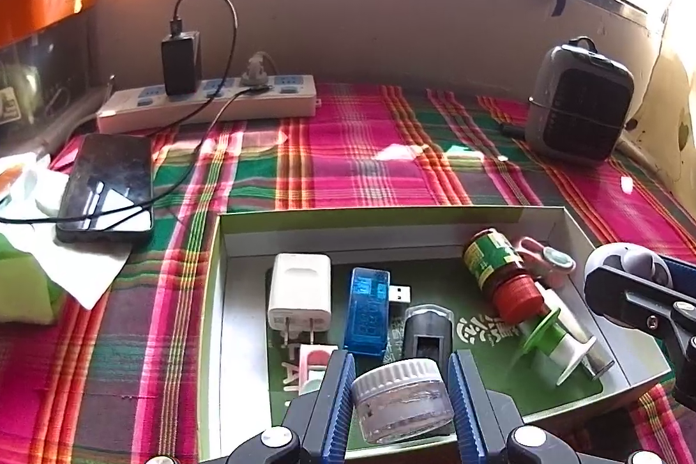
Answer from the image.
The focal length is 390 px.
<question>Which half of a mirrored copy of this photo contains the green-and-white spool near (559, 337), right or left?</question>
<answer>left</answer>
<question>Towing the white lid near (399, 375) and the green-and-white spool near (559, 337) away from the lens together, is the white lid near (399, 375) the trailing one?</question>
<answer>yes</answer>
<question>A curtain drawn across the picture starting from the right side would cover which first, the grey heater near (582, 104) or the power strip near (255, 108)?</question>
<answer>the grey heater</answer>
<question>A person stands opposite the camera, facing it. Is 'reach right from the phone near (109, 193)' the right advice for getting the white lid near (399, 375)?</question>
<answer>no</answer>
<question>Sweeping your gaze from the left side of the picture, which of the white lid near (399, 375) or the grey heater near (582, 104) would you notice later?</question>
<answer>the grey heater</answer>
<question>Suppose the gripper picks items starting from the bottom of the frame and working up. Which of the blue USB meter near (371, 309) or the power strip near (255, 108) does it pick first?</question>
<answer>the blue USB meter</answer>
